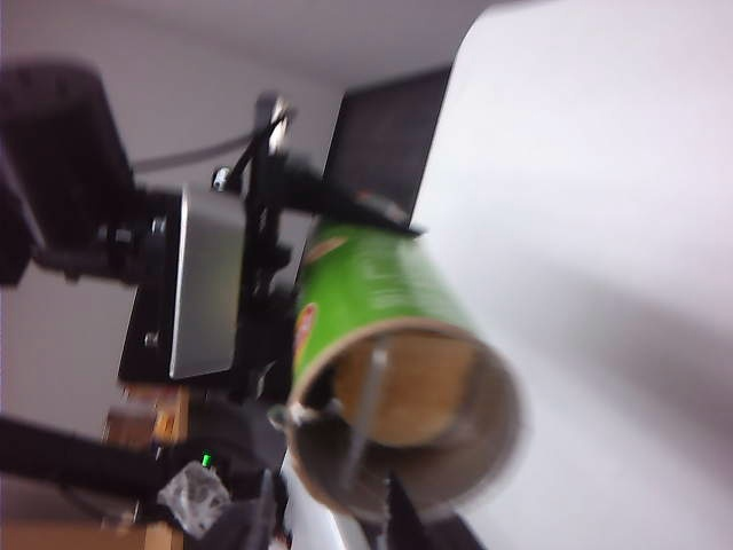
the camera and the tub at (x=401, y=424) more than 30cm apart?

no

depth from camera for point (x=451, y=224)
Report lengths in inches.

21.6in

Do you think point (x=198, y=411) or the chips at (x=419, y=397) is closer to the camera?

the chips at (x=419, y=397)

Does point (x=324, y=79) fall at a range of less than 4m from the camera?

yes

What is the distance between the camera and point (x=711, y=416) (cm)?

26.1cm

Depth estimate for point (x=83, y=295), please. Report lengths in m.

2.688m

